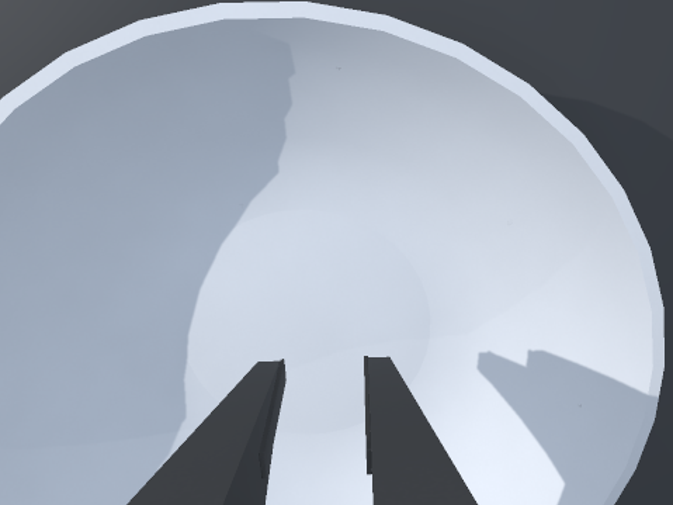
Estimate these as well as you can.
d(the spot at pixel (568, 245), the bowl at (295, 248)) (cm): 7.9
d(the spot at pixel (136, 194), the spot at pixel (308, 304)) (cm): 6.0
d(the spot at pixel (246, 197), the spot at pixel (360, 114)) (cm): 4.4
